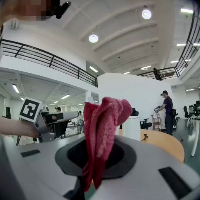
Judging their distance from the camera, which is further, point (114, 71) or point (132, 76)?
point (114, 71)

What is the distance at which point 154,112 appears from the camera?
2.166 m

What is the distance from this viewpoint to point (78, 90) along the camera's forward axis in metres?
3.499

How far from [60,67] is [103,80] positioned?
96.93 inches

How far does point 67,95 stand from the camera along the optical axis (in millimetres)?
3674

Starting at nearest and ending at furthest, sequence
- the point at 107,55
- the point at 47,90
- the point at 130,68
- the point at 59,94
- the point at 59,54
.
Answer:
1. the point at 59,54
2. the point at 47,90
3. the point at 59,94
4. the point at 107,55
5. the point at 130,68

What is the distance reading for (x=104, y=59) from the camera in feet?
16.264

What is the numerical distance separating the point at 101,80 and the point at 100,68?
1862 mm

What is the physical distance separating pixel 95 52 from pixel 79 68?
274.8 centimetres

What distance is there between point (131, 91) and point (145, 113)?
1188mm

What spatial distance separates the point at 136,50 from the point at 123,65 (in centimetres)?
194.6

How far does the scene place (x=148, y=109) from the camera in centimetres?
231.0

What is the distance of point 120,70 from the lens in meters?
6.563

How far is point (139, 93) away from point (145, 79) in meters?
0.714

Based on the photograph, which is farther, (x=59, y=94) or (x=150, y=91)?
(x=59, y=94)

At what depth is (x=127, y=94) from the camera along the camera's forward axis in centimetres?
288.0

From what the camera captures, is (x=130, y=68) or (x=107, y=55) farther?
(x=130, y=68)

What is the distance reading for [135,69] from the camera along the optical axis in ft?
19.247

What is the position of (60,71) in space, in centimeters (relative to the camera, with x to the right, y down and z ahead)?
(-174.3, -130.1, 230.1)

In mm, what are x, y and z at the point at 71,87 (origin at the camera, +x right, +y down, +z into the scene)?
(-1433, -652, 2942)

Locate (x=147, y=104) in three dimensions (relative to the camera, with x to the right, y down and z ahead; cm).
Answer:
(208.3, 17.1, 236.0)

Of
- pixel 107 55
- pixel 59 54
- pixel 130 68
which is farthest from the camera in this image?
pixel 130 68

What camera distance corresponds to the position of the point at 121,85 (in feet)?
10.069
